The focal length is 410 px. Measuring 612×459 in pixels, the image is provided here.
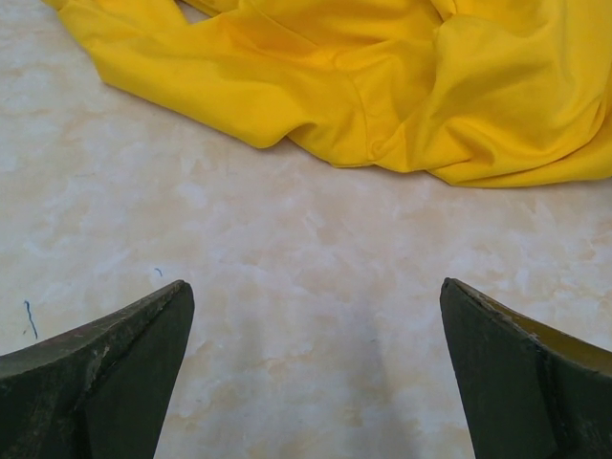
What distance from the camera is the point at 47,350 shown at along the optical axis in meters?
0.09

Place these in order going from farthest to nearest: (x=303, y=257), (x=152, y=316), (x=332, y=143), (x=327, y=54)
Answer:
(x=327, y=54), (x=332, y=143), (x=303, y=257), (x=152, y=316)

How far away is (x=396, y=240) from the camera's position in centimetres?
25.2

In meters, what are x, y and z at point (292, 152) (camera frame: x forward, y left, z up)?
(0.293, 0.009, 0.054)

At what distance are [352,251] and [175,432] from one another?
13.1 centimetres

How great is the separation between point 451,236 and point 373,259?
0.05 meters

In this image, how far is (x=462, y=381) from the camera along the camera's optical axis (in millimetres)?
126

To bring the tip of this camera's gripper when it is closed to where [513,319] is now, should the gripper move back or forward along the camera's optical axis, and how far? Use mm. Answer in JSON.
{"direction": "back", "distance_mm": 48}

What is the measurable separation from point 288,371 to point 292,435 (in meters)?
0.03

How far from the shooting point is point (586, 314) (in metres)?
0.22

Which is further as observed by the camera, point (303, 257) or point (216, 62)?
point (216, 62)

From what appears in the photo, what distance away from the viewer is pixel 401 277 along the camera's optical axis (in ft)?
0.78

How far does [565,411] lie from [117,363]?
3.65 inches

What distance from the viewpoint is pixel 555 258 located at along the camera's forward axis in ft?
0.81

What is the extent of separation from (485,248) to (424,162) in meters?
0.07

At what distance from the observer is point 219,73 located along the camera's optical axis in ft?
0.94

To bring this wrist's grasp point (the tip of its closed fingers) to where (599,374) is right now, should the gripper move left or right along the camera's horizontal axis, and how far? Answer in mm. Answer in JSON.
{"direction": "right", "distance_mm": 45}

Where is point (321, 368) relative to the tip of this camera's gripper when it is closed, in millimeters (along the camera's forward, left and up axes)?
(58, -4, -48)

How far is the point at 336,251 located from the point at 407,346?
6.9 cm

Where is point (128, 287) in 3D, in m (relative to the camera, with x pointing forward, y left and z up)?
(0.231, 0.097, -0.032)

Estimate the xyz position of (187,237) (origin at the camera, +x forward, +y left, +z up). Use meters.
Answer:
(0.251, 0.070, -0.005)

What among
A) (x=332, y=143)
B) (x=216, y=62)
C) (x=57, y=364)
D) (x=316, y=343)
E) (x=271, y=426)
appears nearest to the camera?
(x=57, y=364)

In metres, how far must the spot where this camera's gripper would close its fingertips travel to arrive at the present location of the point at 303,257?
0.10

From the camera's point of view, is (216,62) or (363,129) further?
(216,62)

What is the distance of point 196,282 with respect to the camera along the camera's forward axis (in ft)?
0.77

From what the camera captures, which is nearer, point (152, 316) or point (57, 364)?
point (57, 364)

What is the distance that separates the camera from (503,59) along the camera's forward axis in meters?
0.23
